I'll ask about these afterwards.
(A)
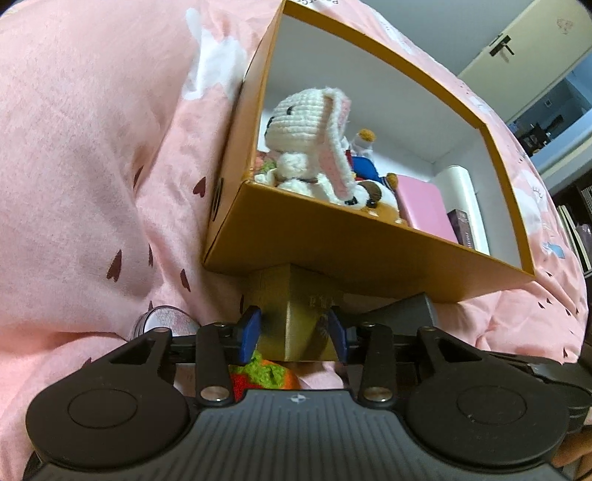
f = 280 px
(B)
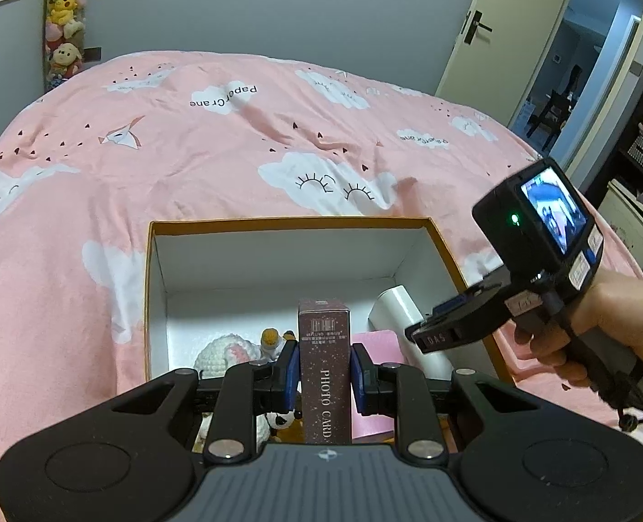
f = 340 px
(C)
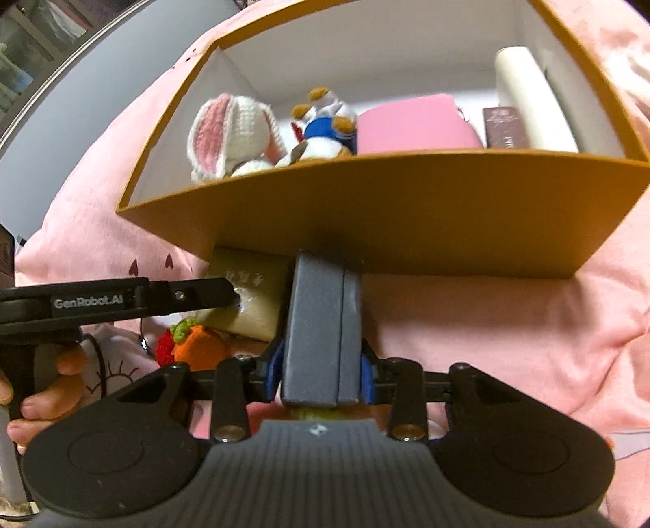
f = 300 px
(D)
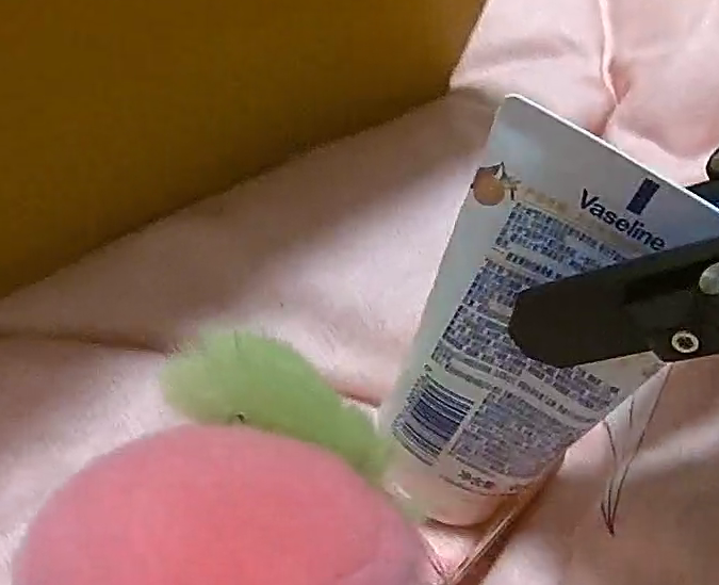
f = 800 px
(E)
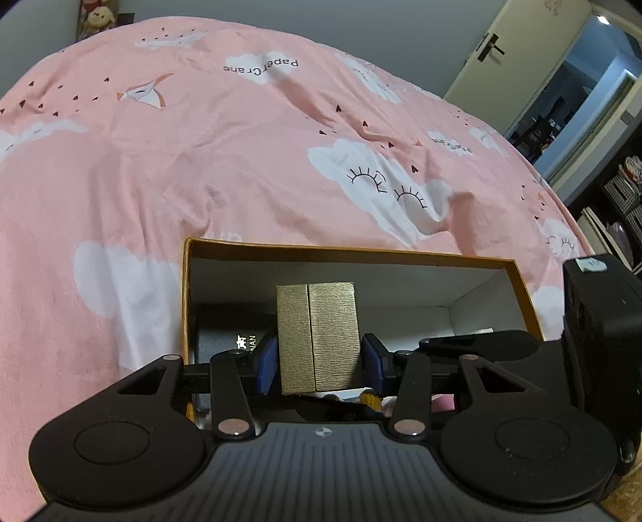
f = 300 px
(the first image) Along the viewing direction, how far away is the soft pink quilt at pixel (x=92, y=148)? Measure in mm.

90 mm from the camera.

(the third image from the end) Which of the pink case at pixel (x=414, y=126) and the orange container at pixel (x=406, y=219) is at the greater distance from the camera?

It would be the pink case.

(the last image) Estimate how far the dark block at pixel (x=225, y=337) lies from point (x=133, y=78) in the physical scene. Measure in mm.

Approximately 470 mm.

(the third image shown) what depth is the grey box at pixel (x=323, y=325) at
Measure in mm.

Depth: 121 mm.

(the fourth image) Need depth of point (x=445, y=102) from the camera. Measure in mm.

I'd estimate 259 mm.

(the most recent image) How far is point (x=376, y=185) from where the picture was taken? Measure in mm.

It's 390 mm away.

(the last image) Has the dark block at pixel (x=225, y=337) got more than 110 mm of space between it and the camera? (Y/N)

Y

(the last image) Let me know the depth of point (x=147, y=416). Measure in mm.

58 mm from the camera.

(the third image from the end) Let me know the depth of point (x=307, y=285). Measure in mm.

128 mm.

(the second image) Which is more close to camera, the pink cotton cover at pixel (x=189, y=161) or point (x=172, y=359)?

point (x=172, y=359)

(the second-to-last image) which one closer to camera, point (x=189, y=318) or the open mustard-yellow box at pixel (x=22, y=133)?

Closer: the open mustard-yellow box at pixel (x=22, y=133)

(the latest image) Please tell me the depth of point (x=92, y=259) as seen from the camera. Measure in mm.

Estimated at 156 mm.

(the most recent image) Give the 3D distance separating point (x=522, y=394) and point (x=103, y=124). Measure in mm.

Approximately 458 mm.

